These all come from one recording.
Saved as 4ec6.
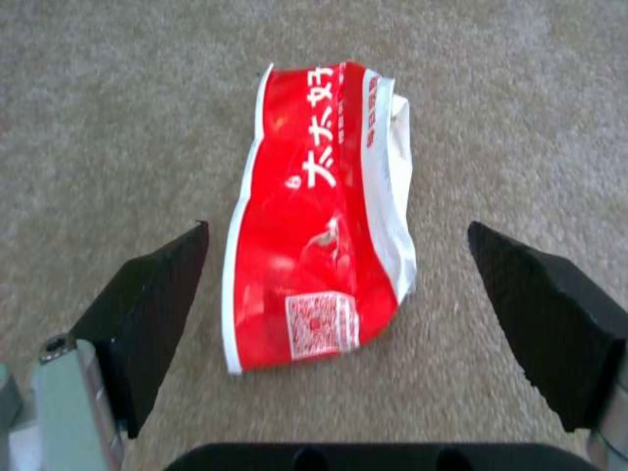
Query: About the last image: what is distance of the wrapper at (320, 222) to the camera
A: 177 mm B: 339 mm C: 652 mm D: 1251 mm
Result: A
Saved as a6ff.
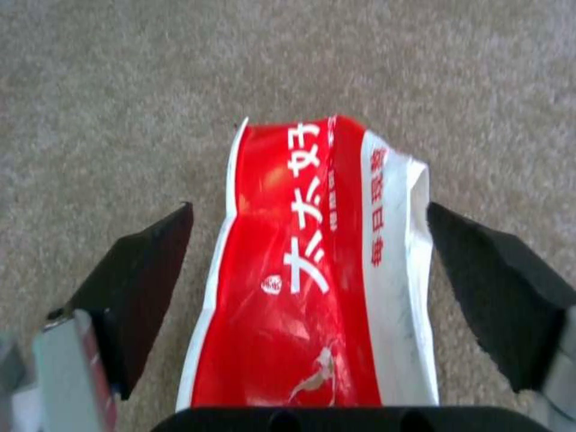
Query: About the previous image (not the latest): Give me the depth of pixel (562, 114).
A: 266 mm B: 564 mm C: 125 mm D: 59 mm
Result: A
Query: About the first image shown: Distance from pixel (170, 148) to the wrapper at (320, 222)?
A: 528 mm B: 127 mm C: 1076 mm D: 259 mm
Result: B
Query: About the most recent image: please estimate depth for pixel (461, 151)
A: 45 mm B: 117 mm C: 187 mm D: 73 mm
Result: C
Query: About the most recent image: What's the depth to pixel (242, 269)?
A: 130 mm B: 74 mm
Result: A
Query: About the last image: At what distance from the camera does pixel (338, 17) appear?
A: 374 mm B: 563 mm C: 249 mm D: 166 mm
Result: C
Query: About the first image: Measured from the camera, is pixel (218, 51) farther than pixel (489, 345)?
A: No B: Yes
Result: B
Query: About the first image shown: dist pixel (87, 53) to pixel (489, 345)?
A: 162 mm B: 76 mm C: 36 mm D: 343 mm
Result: D
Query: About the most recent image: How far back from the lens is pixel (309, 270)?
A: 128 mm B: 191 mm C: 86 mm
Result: A
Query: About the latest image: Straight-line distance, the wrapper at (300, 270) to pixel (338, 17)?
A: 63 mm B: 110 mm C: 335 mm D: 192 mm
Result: D
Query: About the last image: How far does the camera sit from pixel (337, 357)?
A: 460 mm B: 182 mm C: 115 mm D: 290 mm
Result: C
